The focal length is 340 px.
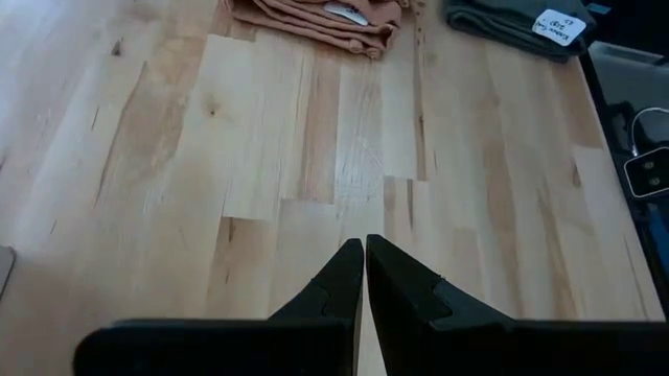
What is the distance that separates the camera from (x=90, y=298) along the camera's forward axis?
0.719ft

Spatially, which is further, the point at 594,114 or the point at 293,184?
the point at 594,114

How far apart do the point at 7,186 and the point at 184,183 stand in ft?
0.377

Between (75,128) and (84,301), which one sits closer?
(84,301)

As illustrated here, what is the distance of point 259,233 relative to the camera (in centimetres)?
26.0

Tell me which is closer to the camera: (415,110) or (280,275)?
(280,275)

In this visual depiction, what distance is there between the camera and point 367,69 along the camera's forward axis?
35.0cm

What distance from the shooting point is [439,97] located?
0.357 m

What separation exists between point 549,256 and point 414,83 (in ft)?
0.702

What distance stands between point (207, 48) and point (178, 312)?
0.234 meters

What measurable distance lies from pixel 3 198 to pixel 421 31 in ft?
1.351

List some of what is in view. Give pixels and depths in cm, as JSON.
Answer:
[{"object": "pink towel", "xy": [314, 21], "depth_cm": 34.8}]

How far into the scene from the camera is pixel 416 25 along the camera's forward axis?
39.4 centimetres

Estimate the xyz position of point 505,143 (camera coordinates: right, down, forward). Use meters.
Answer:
(0.176, -0.050, 0.352)

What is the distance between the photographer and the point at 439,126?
341 millimetres

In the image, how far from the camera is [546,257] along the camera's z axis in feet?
1.013

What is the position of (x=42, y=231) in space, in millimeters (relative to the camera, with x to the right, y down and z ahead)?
(-201, 27, 228)

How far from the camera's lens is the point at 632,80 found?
172.2 centimetres
